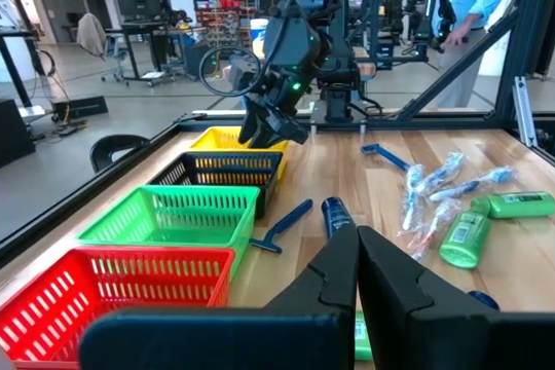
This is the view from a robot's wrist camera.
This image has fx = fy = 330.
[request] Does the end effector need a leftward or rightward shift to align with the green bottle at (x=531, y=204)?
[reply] Right
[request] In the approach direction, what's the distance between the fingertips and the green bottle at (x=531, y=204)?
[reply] About 28.2 cm
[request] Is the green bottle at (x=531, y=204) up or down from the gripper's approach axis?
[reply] Down
